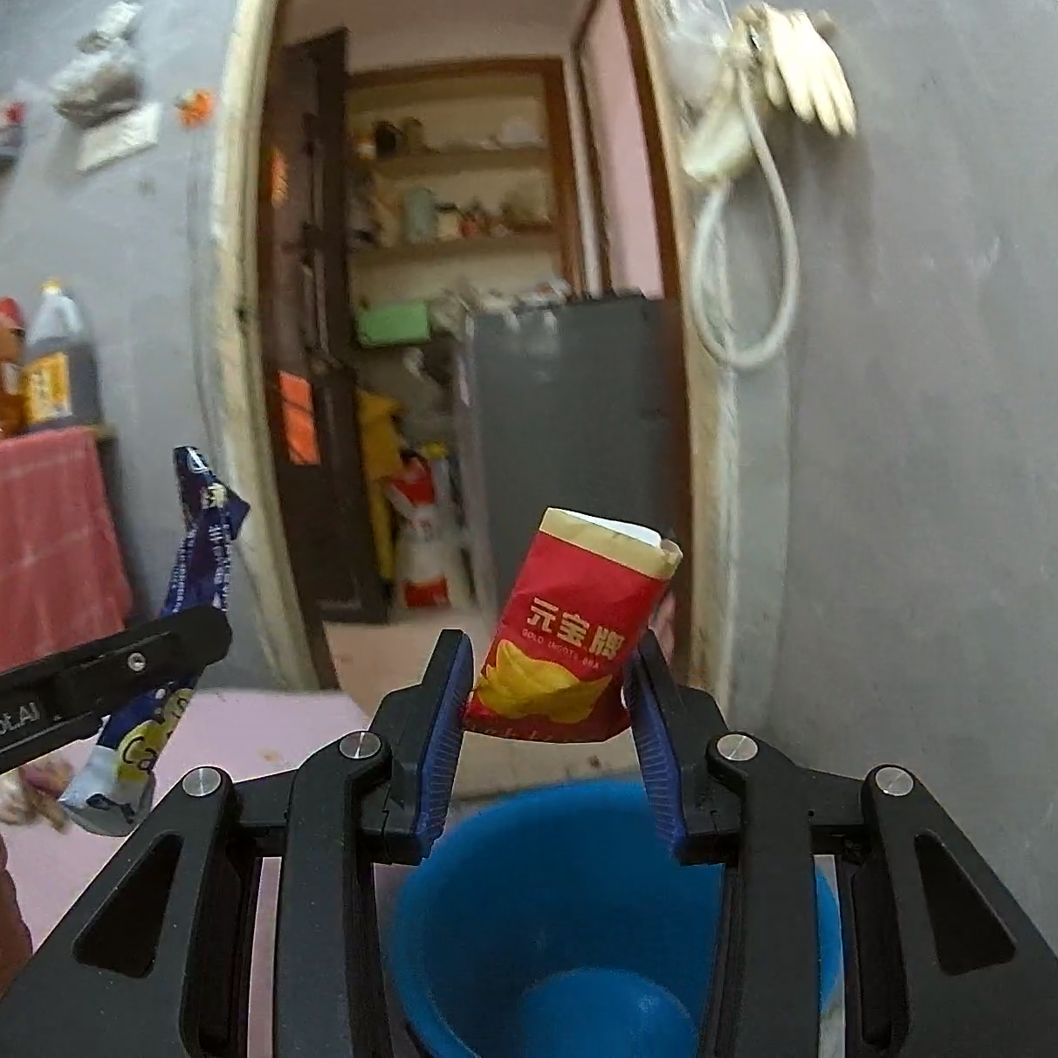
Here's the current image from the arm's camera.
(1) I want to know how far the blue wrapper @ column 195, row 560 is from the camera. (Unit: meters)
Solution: 0.145
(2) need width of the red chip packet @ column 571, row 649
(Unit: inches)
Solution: 0.9
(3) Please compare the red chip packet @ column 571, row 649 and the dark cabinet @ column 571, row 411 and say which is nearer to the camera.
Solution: red chip packet
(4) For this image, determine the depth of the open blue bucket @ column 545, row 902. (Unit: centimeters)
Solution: 36.5
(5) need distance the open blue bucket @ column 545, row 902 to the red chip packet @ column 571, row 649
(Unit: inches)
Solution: 16.4
